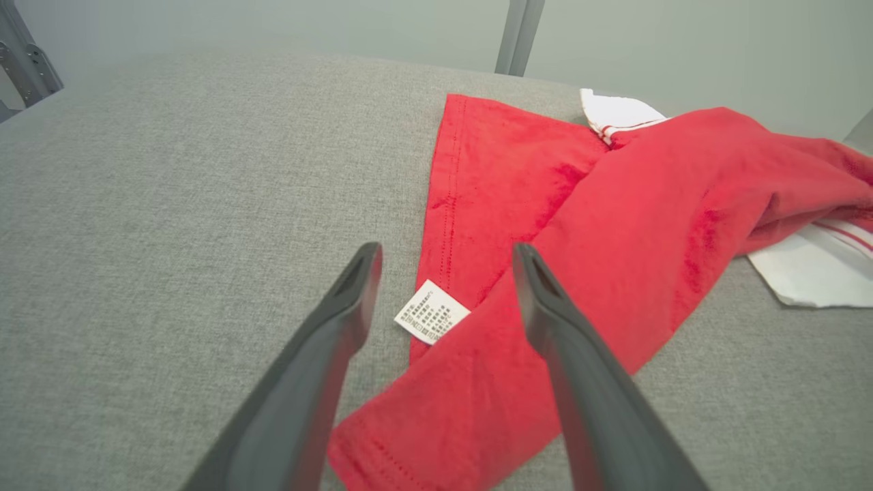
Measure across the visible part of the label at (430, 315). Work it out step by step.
True span ≈ 2.6 cm
Edges: (414, 336), (449, 294)
Apparent span = √((449 - 414)² + (336 - 294)²) = 55 px
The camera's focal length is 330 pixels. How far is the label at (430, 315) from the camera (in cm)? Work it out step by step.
Distance from the camera = focal length × true span / apparent span = 330 × 2.6 / 55 = 15.6 cm
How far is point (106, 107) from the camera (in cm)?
25.3
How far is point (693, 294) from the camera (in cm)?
17.7
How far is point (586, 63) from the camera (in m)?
0.720
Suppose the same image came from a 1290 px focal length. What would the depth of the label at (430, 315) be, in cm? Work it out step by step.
Distance from the camera = focal length × true span / apparent span = 1290 × 2.6 / 55 = 61.0 cm
